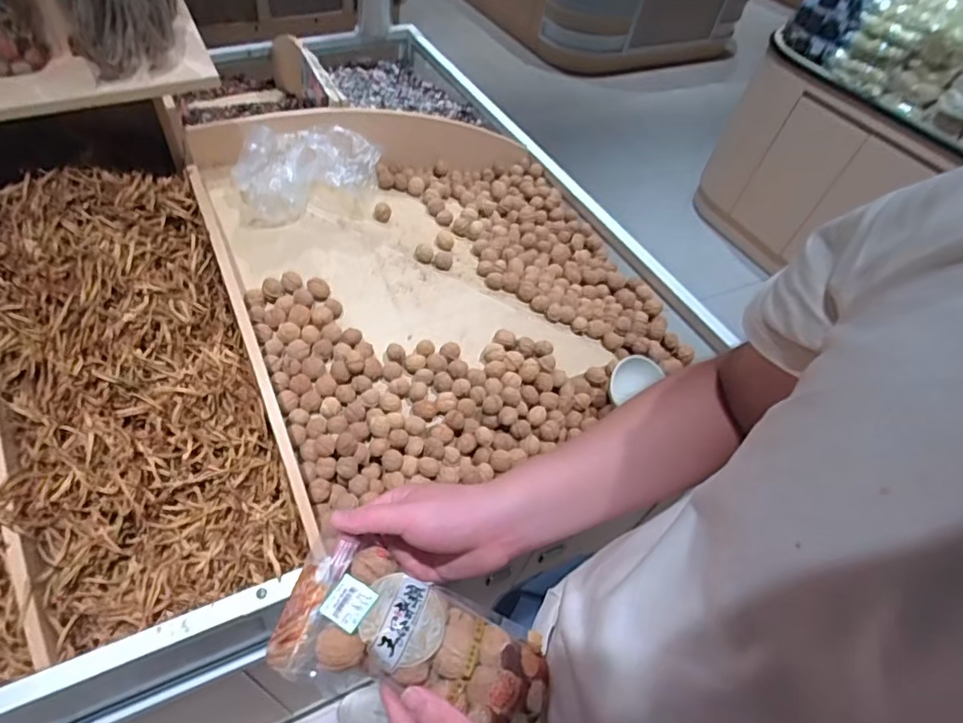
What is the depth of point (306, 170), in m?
0.844
